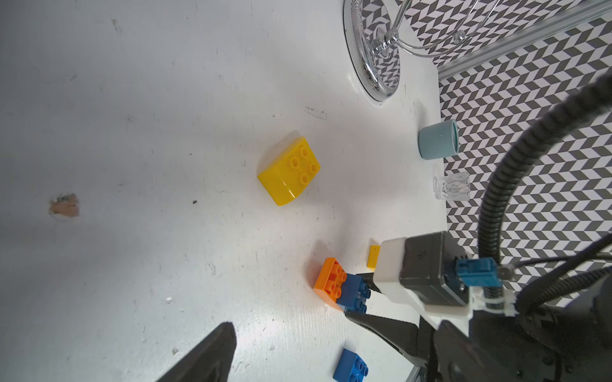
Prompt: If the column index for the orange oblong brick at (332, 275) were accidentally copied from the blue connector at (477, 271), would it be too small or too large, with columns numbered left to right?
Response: too large

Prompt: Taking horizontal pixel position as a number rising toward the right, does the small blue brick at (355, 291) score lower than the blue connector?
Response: yes

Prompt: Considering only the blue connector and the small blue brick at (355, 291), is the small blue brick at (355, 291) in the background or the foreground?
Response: the background

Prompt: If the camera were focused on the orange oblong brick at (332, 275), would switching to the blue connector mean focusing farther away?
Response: no

